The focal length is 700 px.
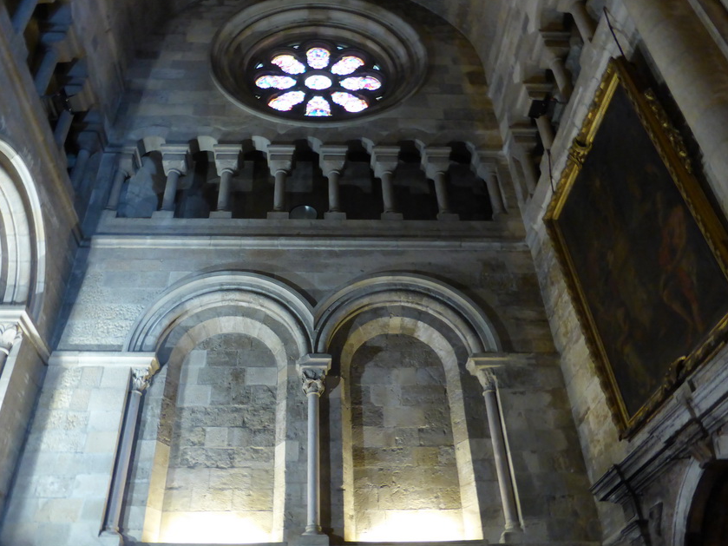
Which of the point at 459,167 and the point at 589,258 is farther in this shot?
the point at 459,167

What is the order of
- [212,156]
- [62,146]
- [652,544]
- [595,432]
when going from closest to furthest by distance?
[652,544] → [595,432] → [62,146] → [212,156]

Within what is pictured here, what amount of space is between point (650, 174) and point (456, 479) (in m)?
3.78

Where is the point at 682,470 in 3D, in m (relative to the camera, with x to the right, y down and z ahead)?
(2.60, 1.61, 5.86)

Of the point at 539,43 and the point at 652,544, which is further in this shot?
the point at 539,43

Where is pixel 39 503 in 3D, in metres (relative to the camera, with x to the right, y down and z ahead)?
(-3.22, 2.28, 6.81)

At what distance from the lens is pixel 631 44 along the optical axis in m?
6.70

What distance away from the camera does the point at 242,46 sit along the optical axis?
1257cm

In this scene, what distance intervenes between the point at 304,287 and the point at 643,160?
4.17 meters

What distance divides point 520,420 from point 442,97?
5.77 meters

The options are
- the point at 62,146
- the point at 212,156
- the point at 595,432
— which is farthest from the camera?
the point at 212,156

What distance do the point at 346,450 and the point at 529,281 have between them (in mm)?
3232

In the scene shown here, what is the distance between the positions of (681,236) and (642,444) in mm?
1851

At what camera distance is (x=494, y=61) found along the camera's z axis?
1144 centimetres

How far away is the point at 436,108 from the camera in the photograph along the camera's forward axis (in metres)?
11.2

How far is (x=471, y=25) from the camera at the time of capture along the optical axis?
1239 cm

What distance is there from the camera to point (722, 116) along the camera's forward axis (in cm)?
508

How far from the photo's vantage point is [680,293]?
18.4 ft

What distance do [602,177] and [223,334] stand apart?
4.71m

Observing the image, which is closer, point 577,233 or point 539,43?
point 577,233

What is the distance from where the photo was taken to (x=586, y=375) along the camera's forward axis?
7595 millimetres

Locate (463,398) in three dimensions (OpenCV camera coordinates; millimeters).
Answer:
(1137, 1438, 8072)

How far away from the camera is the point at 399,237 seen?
9.26m
